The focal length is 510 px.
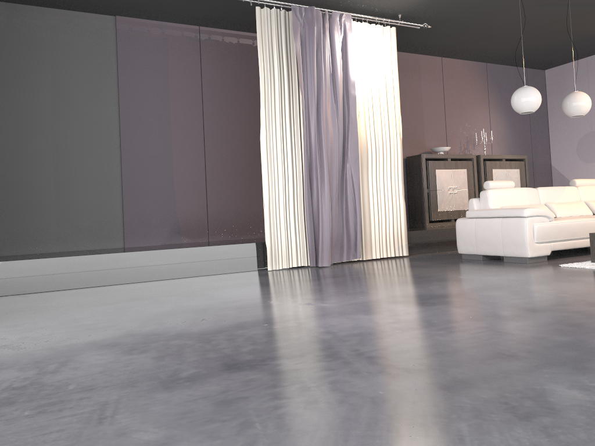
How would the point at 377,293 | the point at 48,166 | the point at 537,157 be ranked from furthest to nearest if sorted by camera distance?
the point at 537,157 > the point at 48,166 > the point at 377,293

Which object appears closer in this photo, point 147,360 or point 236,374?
point 236,374

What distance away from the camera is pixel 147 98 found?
20.1 feet

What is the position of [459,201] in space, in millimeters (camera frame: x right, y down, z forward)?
(2432, 55, 7735)

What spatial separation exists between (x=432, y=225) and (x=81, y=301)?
200 inches

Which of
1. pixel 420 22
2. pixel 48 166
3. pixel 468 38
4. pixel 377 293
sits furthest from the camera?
pixel 468 38

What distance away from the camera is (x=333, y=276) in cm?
467

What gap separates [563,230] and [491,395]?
4.12 metres

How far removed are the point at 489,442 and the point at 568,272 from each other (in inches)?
135

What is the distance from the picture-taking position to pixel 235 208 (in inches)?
257

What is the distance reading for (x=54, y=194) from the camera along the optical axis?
562cm

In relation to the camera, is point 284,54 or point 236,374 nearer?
point 236,374

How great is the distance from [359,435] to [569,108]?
225 inches

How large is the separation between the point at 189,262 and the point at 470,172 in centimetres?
471

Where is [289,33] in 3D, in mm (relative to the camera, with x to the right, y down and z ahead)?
(-94, -1827, 5723)

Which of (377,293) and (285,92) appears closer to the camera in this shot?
(377,293)

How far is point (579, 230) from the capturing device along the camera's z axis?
5.23m

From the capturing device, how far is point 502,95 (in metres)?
8.88

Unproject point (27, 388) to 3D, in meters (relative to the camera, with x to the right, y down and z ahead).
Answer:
(-0.96, 0.68, 1.84)

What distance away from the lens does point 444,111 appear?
8.25 metres

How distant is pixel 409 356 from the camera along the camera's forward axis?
6.57ft

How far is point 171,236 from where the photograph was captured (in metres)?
6.15

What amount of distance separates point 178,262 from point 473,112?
5707mm
